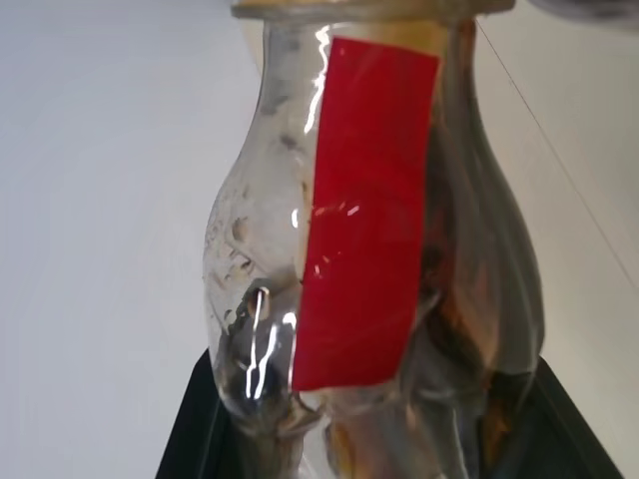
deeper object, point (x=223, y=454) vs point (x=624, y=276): Point (x=624, y=276)
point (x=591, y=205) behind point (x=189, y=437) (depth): 173mm
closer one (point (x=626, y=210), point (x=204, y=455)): Point (x=204, y=455)
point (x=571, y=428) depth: 65mm
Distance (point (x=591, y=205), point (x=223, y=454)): 258mm
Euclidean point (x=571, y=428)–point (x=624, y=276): 215mm
